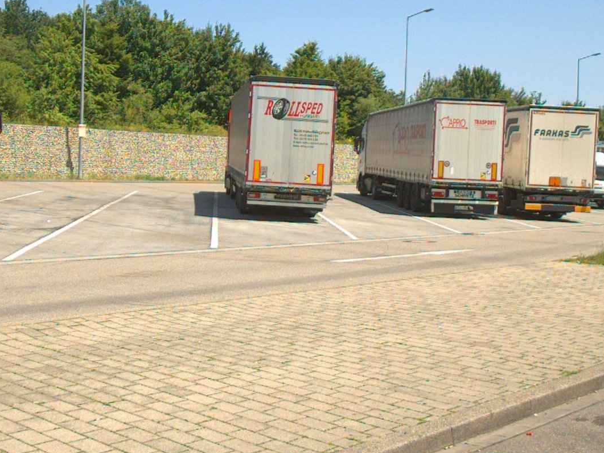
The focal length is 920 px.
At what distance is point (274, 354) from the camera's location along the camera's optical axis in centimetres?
720

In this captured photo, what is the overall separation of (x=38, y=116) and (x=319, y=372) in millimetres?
44902

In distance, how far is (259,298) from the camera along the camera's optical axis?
32.8 ft

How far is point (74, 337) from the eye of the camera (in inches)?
292

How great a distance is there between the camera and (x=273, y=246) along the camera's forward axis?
773 inches

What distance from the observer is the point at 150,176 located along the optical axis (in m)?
50.8

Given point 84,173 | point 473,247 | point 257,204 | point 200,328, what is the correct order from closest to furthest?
point 200,328
point 473,247
point 257,204
point 84,173

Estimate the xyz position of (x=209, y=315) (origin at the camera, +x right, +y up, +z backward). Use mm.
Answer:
(-902, -819, -8905)

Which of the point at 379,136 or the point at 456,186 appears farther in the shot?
the point at 379,136

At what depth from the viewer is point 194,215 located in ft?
89.2

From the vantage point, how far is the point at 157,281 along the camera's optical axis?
12635 mm

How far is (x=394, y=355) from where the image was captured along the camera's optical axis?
735 cm

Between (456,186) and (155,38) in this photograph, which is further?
(155,38)

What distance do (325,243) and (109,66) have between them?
3524 centimetres

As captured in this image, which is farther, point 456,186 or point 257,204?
point 456,186

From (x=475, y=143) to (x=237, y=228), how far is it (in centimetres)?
1200

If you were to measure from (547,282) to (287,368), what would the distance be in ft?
22.1

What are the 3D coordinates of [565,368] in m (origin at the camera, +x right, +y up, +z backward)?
(2.01, -1.03, -7.30)

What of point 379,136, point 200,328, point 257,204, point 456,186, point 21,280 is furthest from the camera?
point 379,136

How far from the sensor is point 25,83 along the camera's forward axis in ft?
166

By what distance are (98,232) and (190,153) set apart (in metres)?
33.8

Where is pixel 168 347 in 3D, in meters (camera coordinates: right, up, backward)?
(-1.06, -0.92, -7.31)

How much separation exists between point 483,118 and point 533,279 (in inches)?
799
